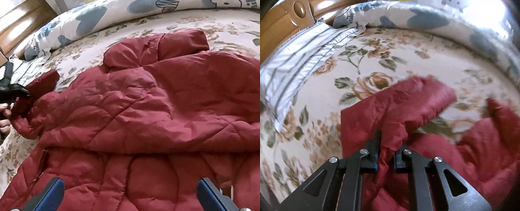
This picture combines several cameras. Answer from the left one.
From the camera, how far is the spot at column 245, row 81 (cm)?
Roughly 18.5 cm.
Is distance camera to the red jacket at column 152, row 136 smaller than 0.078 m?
No
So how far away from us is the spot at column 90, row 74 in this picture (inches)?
Depth: 15.5 in.
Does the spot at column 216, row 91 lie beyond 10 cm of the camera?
Yes
